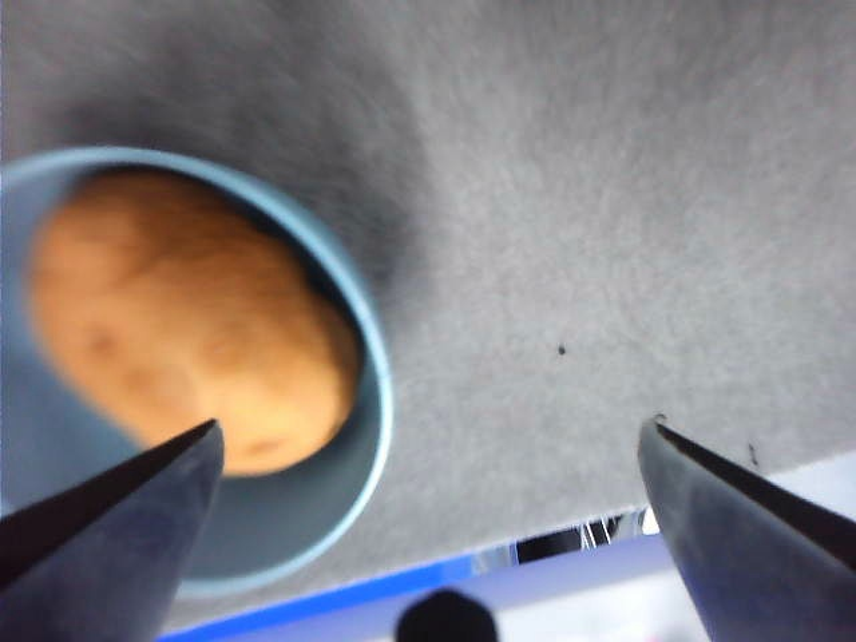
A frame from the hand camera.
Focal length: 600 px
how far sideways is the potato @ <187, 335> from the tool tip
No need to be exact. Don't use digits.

Left two inches

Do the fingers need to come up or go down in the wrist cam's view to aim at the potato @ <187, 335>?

Up

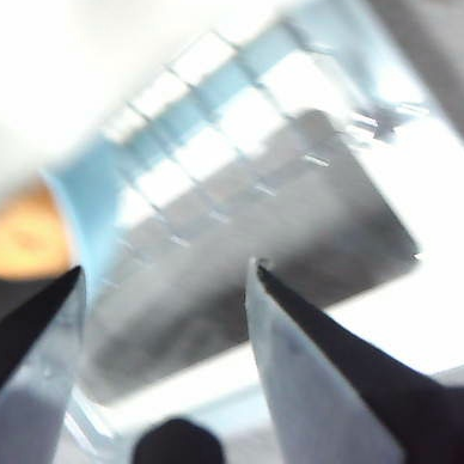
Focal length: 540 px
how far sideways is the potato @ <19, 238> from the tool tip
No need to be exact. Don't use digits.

Left two inches

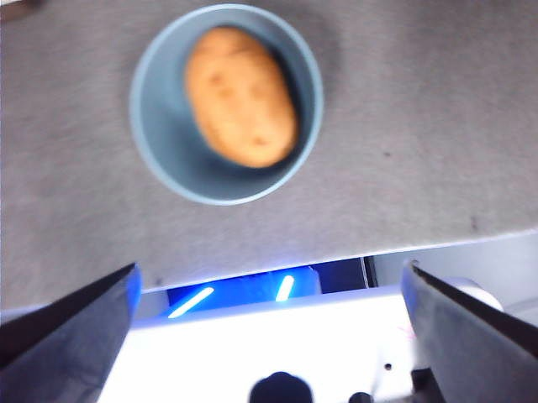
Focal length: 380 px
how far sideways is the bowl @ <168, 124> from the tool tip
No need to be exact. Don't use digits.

Left three inches

